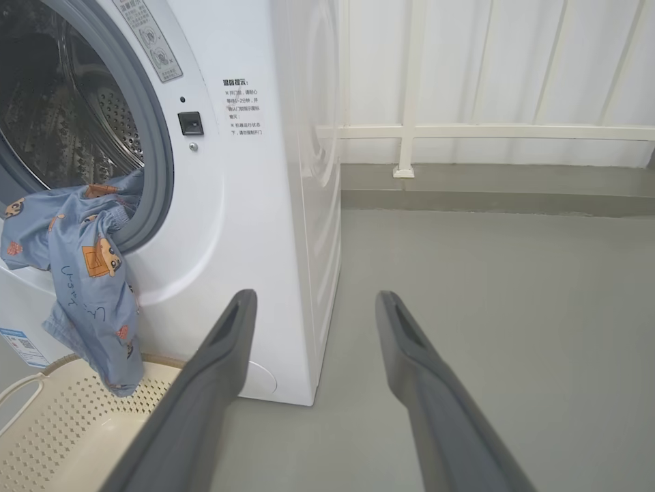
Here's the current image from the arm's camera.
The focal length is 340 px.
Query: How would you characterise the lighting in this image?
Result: Bright and even
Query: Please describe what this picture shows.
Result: An open gripper is in front of a white front-loading washing machine, with a blue printed garment hanging from its opening into a cream perforated basket on a grey floor.
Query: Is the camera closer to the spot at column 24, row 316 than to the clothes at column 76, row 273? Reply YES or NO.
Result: NO
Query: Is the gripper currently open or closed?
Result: The gripper is open.
